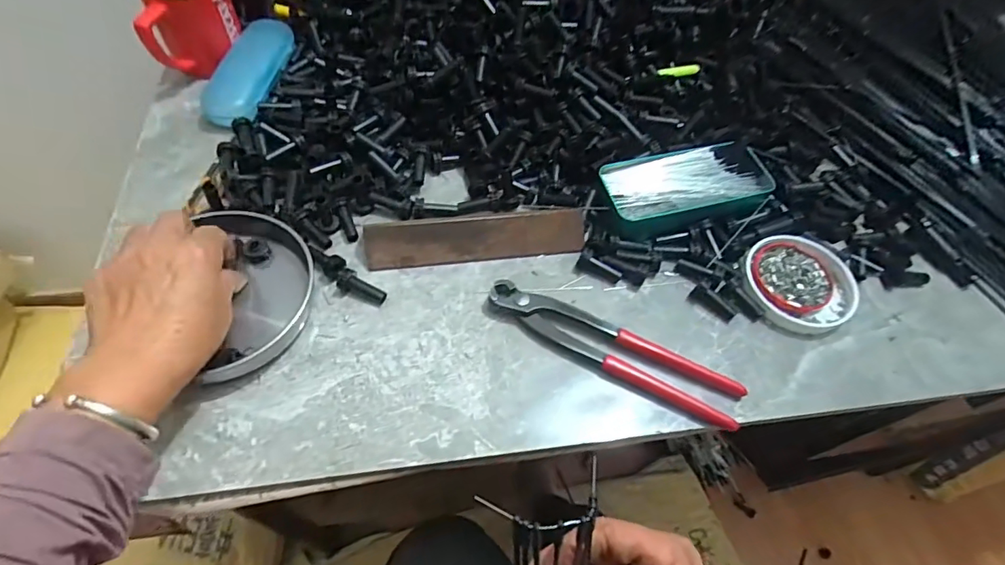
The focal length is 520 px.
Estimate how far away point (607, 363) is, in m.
0.379
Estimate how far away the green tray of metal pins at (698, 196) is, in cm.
45.7
